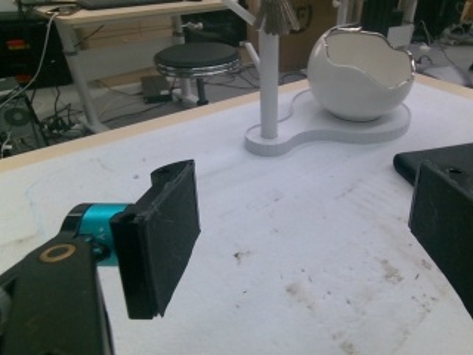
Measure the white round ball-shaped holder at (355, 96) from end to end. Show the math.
Physical size ~ 12.4 cm
Endpoints: (315, 47), (401, 102)
Size in the image = sqrt((401 - 315)**2 + (102 - 47)**2) = 102 px
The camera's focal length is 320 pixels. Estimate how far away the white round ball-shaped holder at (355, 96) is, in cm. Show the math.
Depth = focal length * physical size / size in the image = 320 * 12.4 / 102 = 38.9 cm
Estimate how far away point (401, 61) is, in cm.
42.6
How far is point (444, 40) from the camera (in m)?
3.491
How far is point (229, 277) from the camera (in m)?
0.232
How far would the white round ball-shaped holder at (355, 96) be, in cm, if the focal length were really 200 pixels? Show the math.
Depth = focal length * physical size / size in the image = 200 * 12.4 / 102 = 24.3 cm
